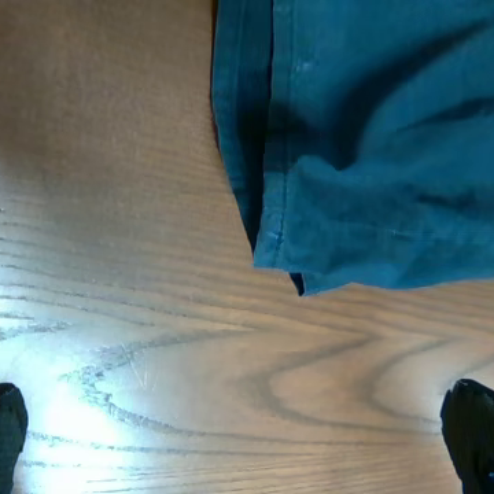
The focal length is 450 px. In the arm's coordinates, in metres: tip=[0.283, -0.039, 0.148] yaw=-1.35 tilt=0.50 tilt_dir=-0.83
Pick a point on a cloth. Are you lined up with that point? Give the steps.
Cloth: pixel (443, 125)
Where the gripper would land: (103, 250)
Error right in the picture ≈ 0.225 m
Error up in the picture ≈ 0.071 m
Picture right, in the arm's axes = (cos(yaw), sin(yaw)) = (cos(-1.35), sin(-1.35)) = (0.219, -0.976)
Picture up, in the arm's axes = (-sin(yaw), cos(yaw)) = (0.976, 0.219)
Move = error right · picture right + error up · picture up = 0.225 · (0.219, -0.976) + 0.071 · (0.976, 0.219) = (0.119, -0.204) m
Target = tip + move = (0.283, -0.039) + (0.119, -0.204) = (0.402, -0.243) m
Distance to move = √(0.119² + (-0.204)²) = 0.236 m
Lined up (within 0.02 m)? 0.236 ≥ 0.02, so no
